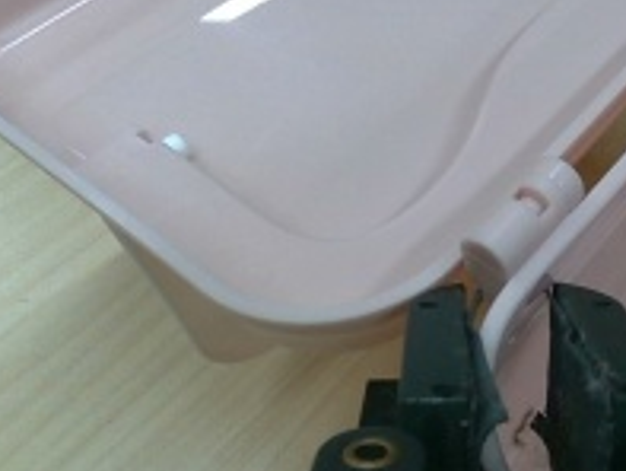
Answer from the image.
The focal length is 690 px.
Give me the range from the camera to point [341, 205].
Point [341, 205] sits about 14.9 centimeters away.
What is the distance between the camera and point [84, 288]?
It's 25.8 centimeters away.
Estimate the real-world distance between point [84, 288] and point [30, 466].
I get 6.2 centimeters.
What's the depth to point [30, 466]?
22.4 centimeters from the camera.
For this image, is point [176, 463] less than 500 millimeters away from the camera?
yep
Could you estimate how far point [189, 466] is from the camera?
Roughly 21.6 centimeters from the viewpoint.
